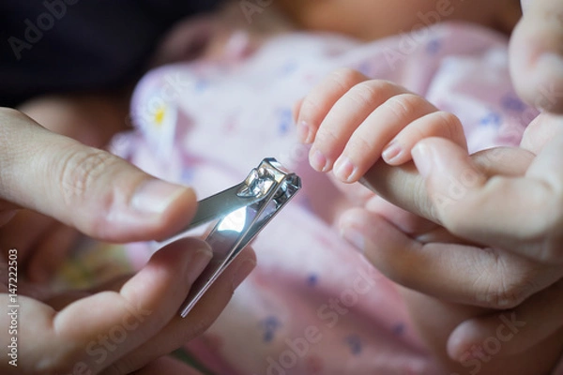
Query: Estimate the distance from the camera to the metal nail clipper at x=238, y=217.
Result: 264 mm
